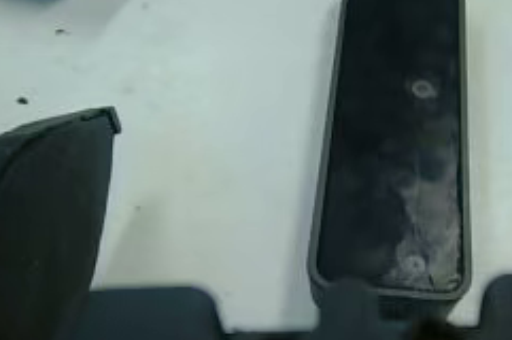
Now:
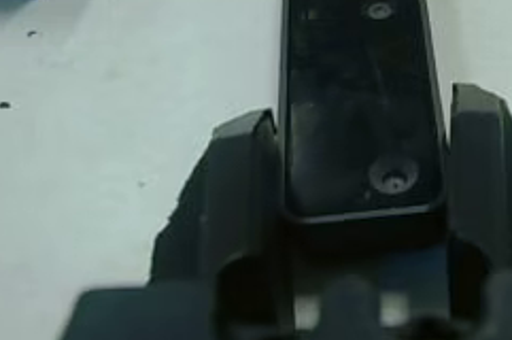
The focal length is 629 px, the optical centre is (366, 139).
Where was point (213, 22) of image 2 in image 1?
[235, 54]
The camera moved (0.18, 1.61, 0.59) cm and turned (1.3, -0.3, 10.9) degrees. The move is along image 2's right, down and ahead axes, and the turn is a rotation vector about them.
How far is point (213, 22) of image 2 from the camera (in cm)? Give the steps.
Match in image 1: (235, 54)
Lens distortion: small
Without the rotation = (235, 54) rotated by (-1.3, 0.3, -10.9) degrees = (226, 94)
Parallax in y = 94 − 22 = 72 px
Pixels from centre = 94 − 139 = -45 px
Depth = (focal length × move down − pixels from centre × move ahead) ÷ parallax = (629 × 1.61 − (-45) × 0.59) ÷ 72 = (1012.69 − (-26.55)) ÷ 72 = 1039.24 ÷ 72 = 14.4 cm
